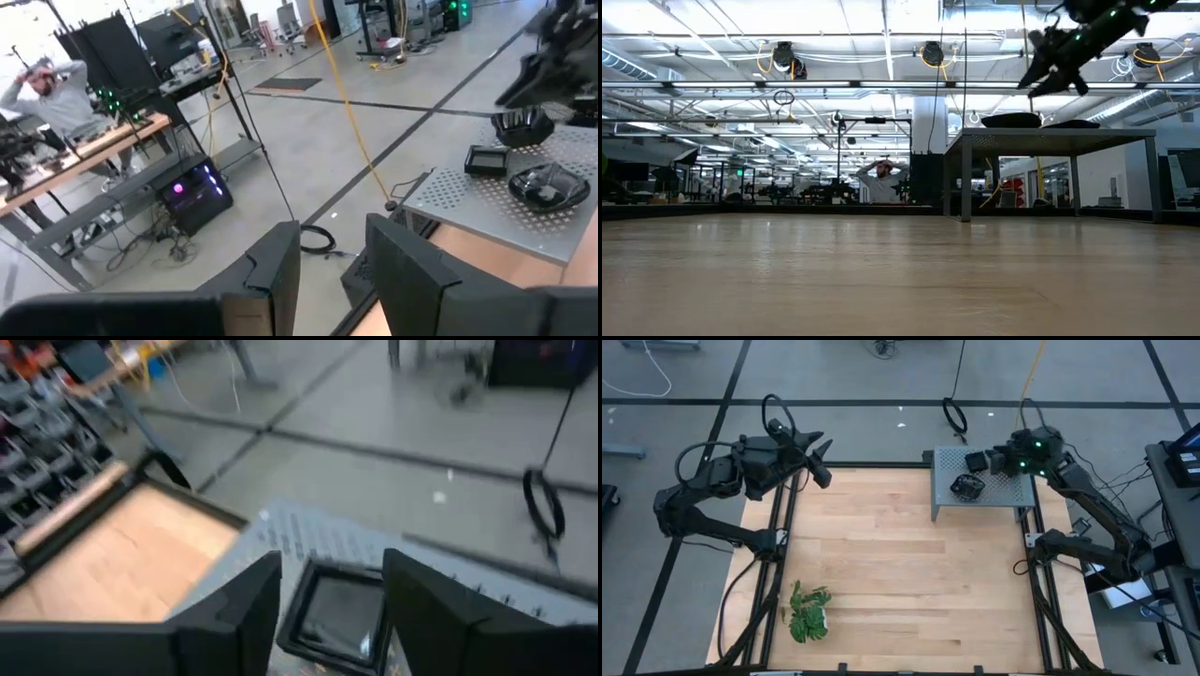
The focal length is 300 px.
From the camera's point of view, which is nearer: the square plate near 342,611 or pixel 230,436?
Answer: square plate near 342,611
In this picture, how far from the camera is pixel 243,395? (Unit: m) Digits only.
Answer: 2.97
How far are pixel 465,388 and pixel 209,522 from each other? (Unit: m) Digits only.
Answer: 2.08
